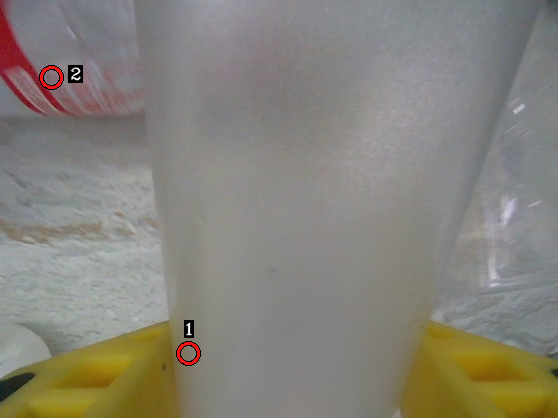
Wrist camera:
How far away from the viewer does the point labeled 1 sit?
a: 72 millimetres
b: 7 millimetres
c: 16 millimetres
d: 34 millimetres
a: 72 millimetres
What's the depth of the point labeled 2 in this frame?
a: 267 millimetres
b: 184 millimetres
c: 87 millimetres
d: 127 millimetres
d: 127 millimetres
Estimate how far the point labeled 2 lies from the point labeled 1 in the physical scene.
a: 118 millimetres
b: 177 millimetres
a: 118 millimetres
